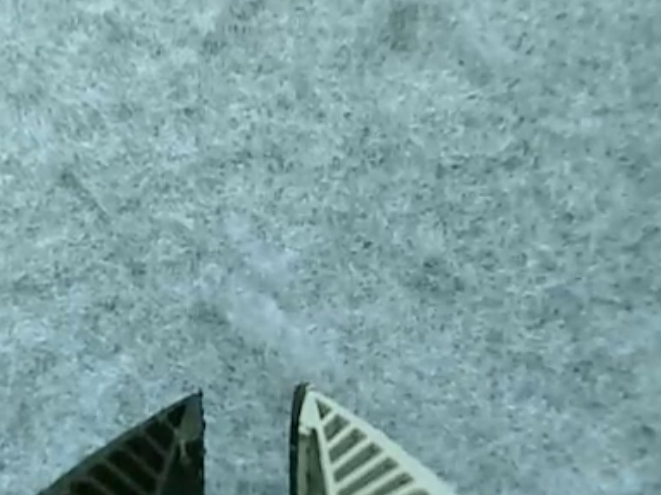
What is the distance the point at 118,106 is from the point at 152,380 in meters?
0.05

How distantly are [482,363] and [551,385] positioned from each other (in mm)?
12

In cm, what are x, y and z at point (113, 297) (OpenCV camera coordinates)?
(-4.1, 0.9, 14.3)

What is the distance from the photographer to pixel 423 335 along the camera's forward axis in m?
0.14

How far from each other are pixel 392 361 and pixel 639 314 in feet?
0.14

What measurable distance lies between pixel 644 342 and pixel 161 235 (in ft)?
0.29

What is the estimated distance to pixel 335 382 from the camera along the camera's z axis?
13.9 cm

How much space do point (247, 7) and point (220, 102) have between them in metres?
0.02

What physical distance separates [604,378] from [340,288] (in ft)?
0.16

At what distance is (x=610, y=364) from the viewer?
14.3cm

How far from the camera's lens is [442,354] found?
142 millimetres

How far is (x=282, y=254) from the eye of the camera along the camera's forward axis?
14.4 cm

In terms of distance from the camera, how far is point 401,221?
0.14m

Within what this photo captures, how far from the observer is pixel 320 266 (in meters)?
0.14

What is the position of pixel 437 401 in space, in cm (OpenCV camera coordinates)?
(1.9, 2.8, 14.1)

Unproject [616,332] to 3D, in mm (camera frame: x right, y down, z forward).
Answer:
(50, 15, 144)

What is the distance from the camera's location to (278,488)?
0.14 m

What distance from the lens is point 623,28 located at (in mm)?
142
